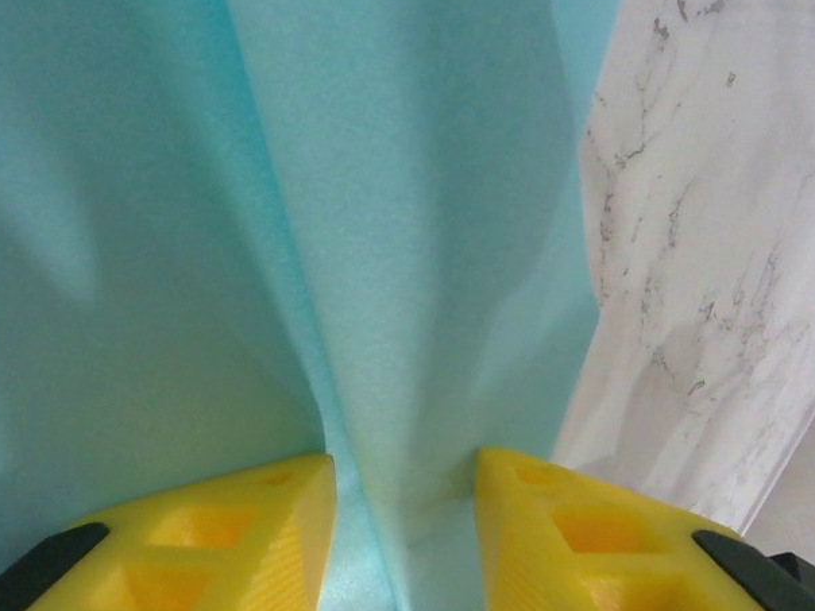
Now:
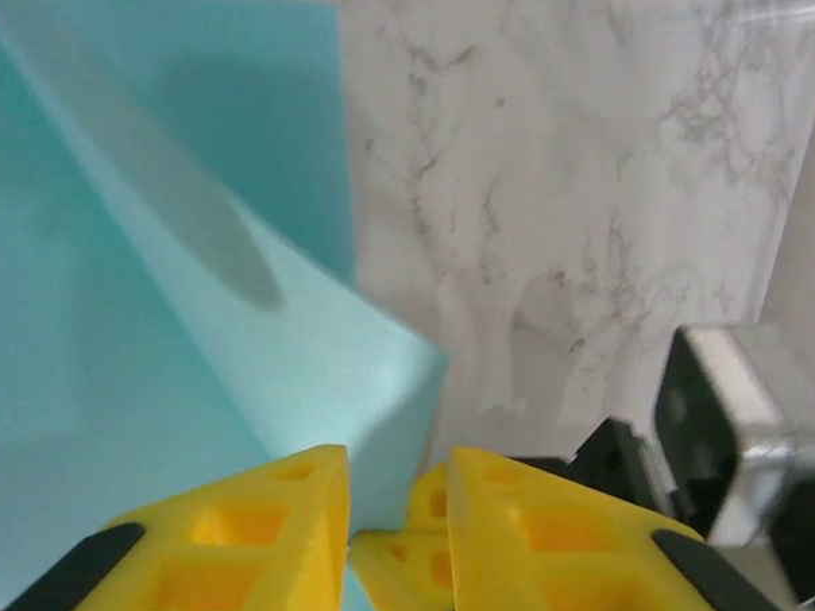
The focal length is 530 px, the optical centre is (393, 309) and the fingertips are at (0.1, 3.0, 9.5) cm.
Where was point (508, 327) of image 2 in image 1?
[646, 362]
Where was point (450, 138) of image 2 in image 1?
[668, 118]
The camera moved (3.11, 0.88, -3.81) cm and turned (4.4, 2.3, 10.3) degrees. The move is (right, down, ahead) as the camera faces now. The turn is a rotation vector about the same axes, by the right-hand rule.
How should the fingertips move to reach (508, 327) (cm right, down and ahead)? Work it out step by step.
In image 1: (646, 362)
Lens distortion: small
With the camera's turn undone = (646, 362) rotated by (-4.4, -2.3, -10.3) degrees = (631, 358)
Parallax in x = 631 - 508 = 123 px
Pixels from centre = 631 - 393 = 238 px
Depth = (focal length * move right - pixels from centre * move ahead) / parallax = (530 * 3.11 - 238 * (-3.81)) / 123 = (1648.3 - (-906.78)) / 123 = 2555.08 / 123 = 20.8 cm
Right of the camera = (x - centre x) * depth / focal length = (508 - 393) * 20.8 / 530 = 4.5 cm
Down from the camera = (y - centre y) * depth / focal length = (327 - 309) * 20.8 / 530 = 0.7 cm
From the fingertips = (right, down, depth) - fingertips = (4.5, 0.7, 20.8) - (0.1, 3.0, 9.5) = (4.4, -2.3, 11.3) cm
Between the fingers? no
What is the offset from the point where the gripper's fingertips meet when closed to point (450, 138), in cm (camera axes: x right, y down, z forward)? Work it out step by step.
In image 1: (668, 118)
Lens distortion: small
With the camera's turn undone = (668, 118) rotated by (-4.4, -2.3, -10.3) degrees = (602, 124)
Parallax in x = 602 - 450 = 152 px
Pixels from centre = 602 - 393 = 209 px
Depth = (focal length * move right - pixels from centre * move ahead) / parallax = (530 * 3.11 - 209 * (-3.81)) / 152 = (1648.3 - (-796.29)) / 152 = 2444.59 / 152 = 16.1 cm
Right of the camera = (x - centre x) * depth / focal length = (450 - 393) * 16.1 / 530 = 1.7 cm
Down from the camera = (y - centre y) * depth / focal length = (138 - 309) * 16.1 / 530 = -5.2 cm
From the fingertips = (right, down, depth) - fingertips = (1.7, -5.2, 16.1) - (0.1, 3.0, 9.5) = (1.6, -8.2, 6.6) cm
Between the fingers? no
